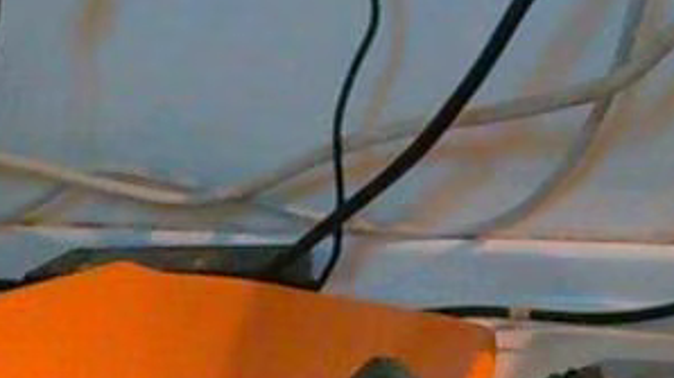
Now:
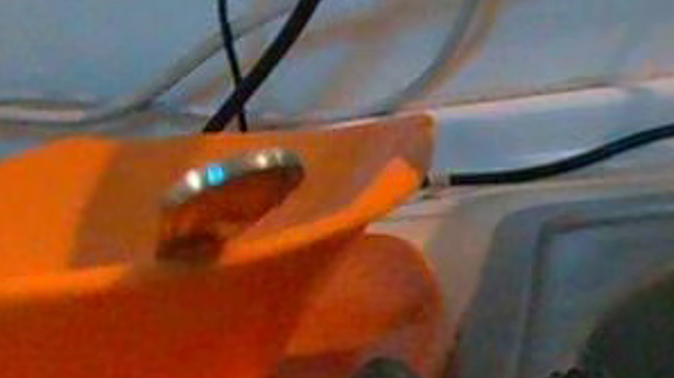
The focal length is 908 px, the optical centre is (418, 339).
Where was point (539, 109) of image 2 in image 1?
[625, 257]
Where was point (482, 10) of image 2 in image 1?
[585, 157]
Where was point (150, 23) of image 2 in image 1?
[265, 123]
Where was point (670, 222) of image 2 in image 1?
out of view
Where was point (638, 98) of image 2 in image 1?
out of view
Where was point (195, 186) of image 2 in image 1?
out of view
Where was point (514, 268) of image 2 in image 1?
out of view
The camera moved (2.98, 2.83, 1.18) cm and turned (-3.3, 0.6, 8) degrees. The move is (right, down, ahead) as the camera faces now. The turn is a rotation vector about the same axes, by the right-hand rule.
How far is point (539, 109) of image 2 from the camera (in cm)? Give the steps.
In image 1: (625, 257)
Lens distortion: small
Without the rotation = (625, 257) rotated by (3.3, -0.6, -8) degrees = (599, 177)
Disparity in y = 177 - 109 = 68 px
Pixels from centre = 177 - 339 = -162 px
Depth = (focal length * move down - pixels from centre * move ahead) / disparity = (908 * 2.83 - (-162) * 1.18) / 68 = (2569.64 - (-191.16)) / 68 = 2760.8 / 68 = 40.6 cm
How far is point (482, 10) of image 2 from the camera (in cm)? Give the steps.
In image 1: (585, 157)
Lens distortion: small
Without the rotation = (585, 157) rotated by (3.3, -0.6, -8) degrees = (547, 81)
Disparity in y = 81 - 10 = 71 px
Pixels from centre = 81 - 339 = -258 px
Depth = (focal length * move down - pixels from centre * move ahead) / disparity = (908 * 2.83 - (-258) * 1.18) / 71 = (2569.64 - (-304.44)) / 71 = 2874.08 / 71 = 40.5 cm
